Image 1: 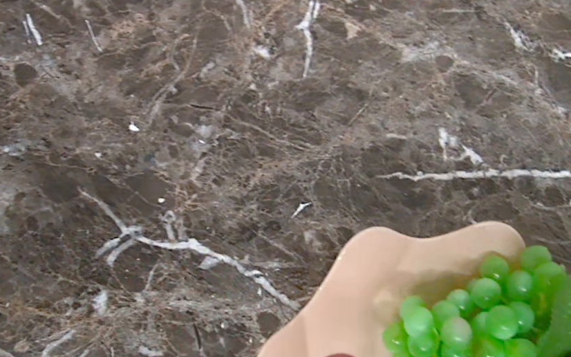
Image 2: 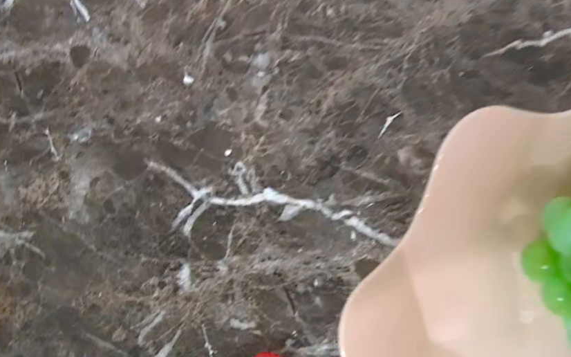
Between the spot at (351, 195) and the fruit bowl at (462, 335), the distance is 98 mm.
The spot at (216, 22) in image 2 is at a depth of 332 mm.
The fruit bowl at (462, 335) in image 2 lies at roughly 219 mm from the camera.
